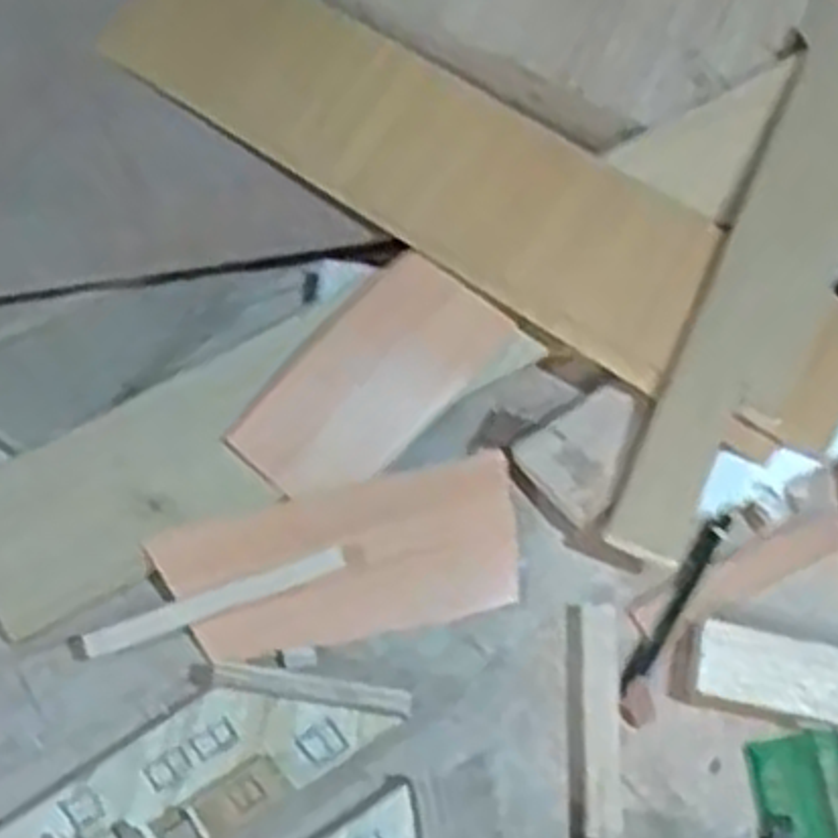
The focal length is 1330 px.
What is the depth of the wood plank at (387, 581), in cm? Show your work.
Edge pixels: (169, 593), (514, 510)
Real size across the line of sight ~ 18.5 cm
Size in the image = sqrt((514 - 169)**2 + (593 - 510)**2) = 355 px
Depth = focal length * real size / size in the image = 1330 * 18.5 / 355 = 69.3 cm
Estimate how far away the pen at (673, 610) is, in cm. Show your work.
Edge pixels: (724, 512), (623, 697)
Real size across the line of sight ~ 10.9 cm
Size in the image = sqrt((724 - 623)**2 + (697 - 512)**2) = 211 px
Depth = focal length * real size / size in the image = 1330 * 10.9 / 211 = 68.7 cm
